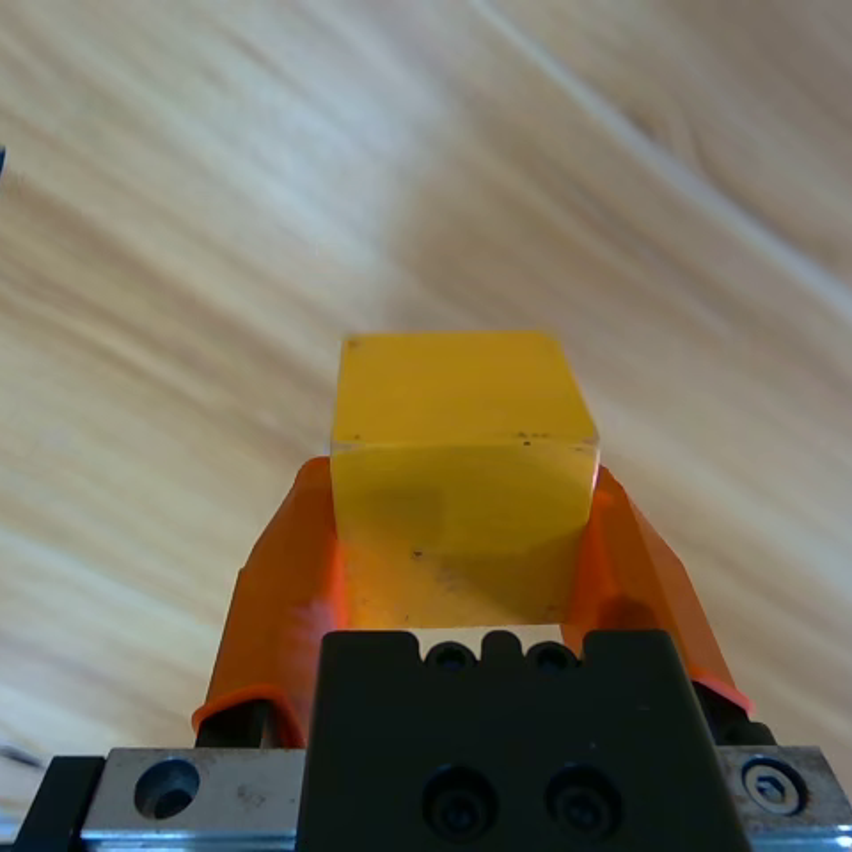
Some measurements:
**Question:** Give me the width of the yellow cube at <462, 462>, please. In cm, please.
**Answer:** 4.3 cm

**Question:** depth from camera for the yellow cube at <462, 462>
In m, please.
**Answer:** 0.111 m

